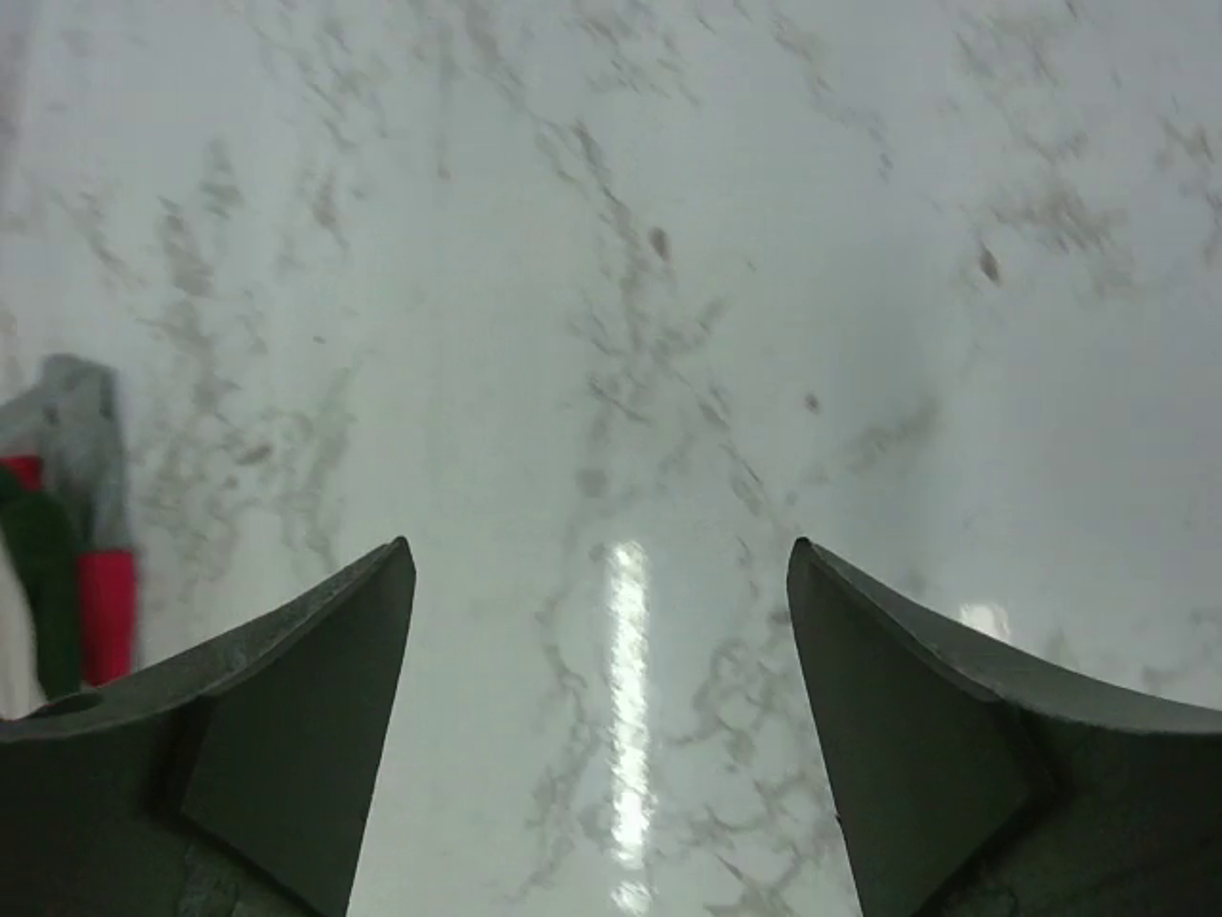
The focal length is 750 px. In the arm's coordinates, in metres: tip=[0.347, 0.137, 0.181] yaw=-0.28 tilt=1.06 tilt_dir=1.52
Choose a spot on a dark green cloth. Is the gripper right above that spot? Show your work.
Dark green cloth: pixel (35, 526)
Spot straight below the gripper: (754, 567)
Error right in the picture ≈ -0.355 m
Error up in the picture ≈ 0.024 m
Picture right, in the arm's axes = (cos(yaw), sin(yaw)) = (cos(-0.28), sin(-0.28)) = (0.961, -0.276)
Picture up, in the arm's axes = (-sin(yaw), cos(yaw)) = (0.276, 0.961)
Move = error right · picture right + error up · picture up = -0.355 · (0.961, -0.276) + 0.024 · (0.276, 0.961) = (-0.335, 0.121) m
Target = tip + move = (0.347, 0.137) + (-0.335, 0.121) = (0.012, 0.258) m
Distance to move = √((-0.335)² + 0.121²) = 0.356 m
Lined up (within 0.02 m)? 0.356 ≥ 0.02, so no
